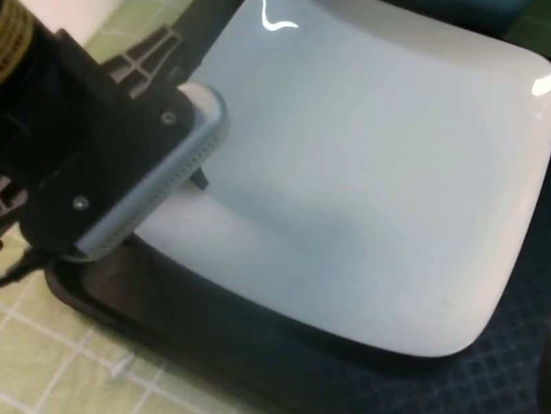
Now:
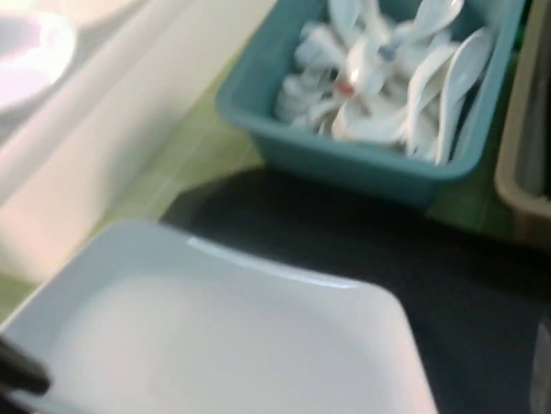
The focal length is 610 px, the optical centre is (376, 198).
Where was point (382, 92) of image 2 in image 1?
out of view
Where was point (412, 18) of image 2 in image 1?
out of view
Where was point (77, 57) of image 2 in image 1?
out of view
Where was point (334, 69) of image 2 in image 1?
out of view
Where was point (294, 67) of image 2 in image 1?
out of view
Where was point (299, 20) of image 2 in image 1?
out of view
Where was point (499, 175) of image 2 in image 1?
out of view
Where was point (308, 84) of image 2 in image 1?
out of view
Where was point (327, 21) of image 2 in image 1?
out of view
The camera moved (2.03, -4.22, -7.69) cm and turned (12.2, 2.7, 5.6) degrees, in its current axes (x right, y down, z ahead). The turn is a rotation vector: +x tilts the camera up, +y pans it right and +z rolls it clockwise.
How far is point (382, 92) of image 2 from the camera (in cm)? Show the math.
Same point in image 1: out of view, so can't triangulate
Depth by eye ≈ 59.3 cm
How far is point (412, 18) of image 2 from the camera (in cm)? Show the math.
Same point in image 1: out of view, so can't triangulate
Depth by eye ≈ 71.5 cm
